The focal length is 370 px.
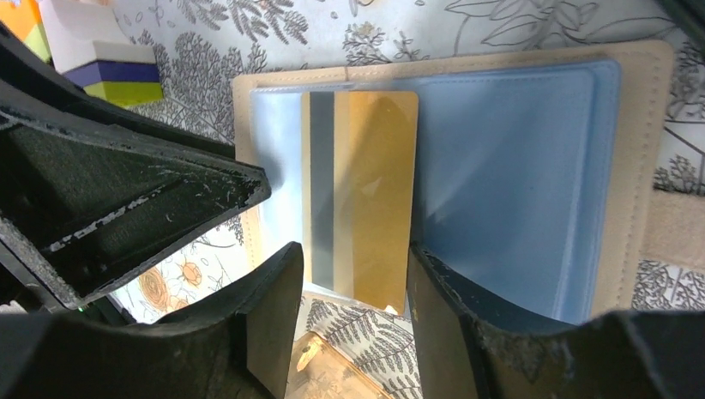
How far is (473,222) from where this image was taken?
5.15 inches

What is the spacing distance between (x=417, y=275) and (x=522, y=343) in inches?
2.92

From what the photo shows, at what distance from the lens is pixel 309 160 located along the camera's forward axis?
158mm

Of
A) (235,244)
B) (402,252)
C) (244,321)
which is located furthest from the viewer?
(235,244)

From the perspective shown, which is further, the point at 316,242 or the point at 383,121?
the point at 316,242

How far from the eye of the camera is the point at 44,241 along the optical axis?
123 millimetres

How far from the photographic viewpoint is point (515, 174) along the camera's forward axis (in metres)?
0.120

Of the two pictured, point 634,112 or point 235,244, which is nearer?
point 634,112

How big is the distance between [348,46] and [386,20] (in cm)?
1.8

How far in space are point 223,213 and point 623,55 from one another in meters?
0.148

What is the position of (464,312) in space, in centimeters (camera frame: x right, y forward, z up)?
(2.3, 7.7, -2.4)

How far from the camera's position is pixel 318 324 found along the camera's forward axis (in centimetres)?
19.5

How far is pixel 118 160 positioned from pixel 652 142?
6.77 inches

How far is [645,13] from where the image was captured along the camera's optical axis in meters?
0.100

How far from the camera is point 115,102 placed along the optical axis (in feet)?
0.652

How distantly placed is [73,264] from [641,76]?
0.191 meters

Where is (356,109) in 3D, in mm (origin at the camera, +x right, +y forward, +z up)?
(1, 140, 34)

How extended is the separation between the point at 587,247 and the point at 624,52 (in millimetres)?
58

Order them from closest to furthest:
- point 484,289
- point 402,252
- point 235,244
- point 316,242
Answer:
1. point 484,289
2. point 402,252
3. point 316,242
4. point 235,244

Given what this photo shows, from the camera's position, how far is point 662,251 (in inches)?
4.35

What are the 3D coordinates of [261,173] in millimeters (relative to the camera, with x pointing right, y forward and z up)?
(-39, 160, 11)

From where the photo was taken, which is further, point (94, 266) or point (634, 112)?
point (94, 266)

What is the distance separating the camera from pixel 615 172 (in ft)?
0.367
